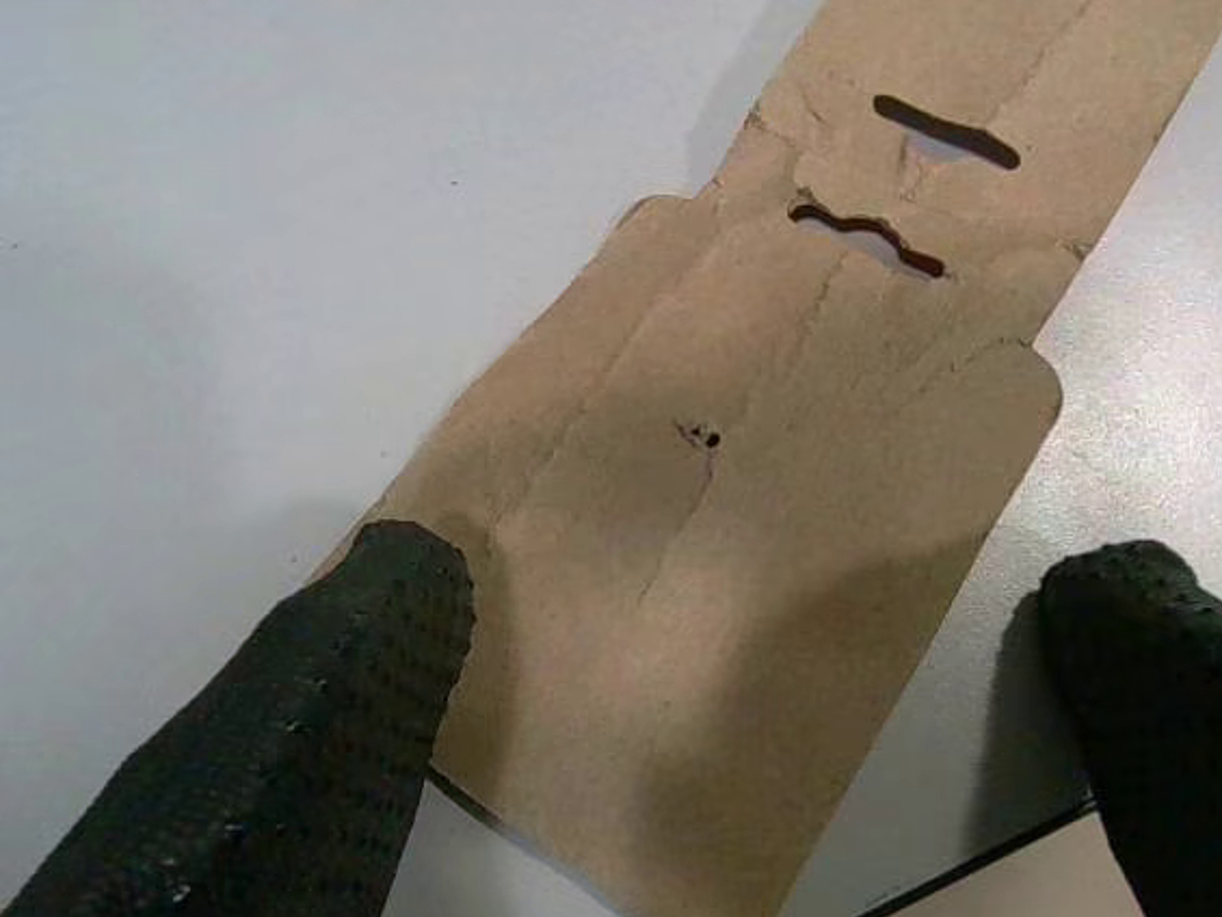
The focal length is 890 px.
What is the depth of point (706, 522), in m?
0.11
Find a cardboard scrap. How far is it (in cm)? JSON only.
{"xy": [723, 487], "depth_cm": 10.7}
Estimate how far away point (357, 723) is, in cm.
7.1
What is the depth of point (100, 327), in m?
0.13
